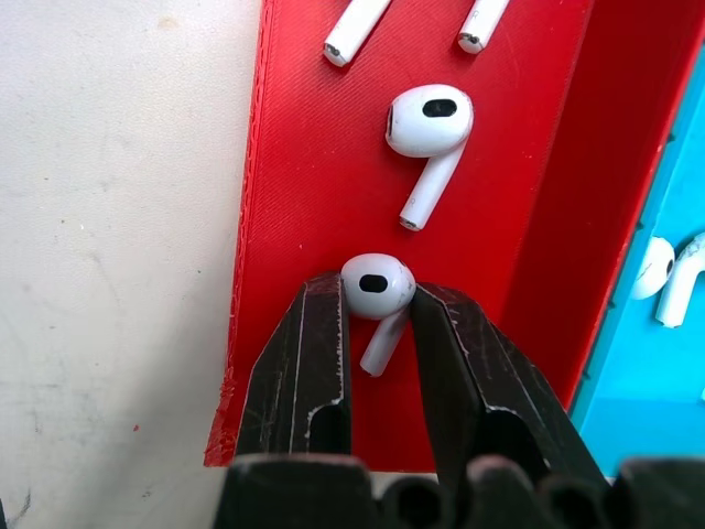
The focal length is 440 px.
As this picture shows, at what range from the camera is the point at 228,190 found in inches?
3.85

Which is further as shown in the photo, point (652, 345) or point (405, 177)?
point (652, 345)

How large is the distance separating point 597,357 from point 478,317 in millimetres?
31

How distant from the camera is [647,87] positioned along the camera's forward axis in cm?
8.1

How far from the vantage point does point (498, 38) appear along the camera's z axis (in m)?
0.09

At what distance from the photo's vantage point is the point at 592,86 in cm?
9.3

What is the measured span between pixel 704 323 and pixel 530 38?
0.10 meters

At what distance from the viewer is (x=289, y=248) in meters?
0.10

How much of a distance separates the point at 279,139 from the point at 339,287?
0.04m

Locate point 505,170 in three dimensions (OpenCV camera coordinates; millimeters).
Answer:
(37, -22, 102)

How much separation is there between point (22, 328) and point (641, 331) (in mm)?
161

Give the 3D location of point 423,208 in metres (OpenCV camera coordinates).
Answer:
(0.017, -0.012, 0.096)

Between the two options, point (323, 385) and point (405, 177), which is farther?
point (405, 177)

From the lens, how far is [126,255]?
0.324ft

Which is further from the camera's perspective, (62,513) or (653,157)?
(62,513)

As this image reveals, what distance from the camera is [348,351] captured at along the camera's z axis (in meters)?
0.07

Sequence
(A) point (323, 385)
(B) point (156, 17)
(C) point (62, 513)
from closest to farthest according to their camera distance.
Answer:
(A) point (323, 385) → (B) point (156, 17) → (C) point (62, 513)

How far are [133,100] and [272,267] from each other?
46 millimetres

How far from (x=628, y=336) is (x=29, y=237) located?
15.5 cm

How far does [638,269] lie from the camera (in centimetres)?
8.3

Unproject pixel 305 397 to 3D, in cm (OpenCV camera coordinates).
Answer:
(-0.6, 1.9, 6.1)

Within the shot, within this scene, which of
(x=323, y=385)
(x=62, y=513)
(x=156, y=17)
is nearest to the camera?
(x=323, y=385)

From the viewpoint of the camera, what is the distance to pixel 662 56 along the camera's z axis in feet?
0.26
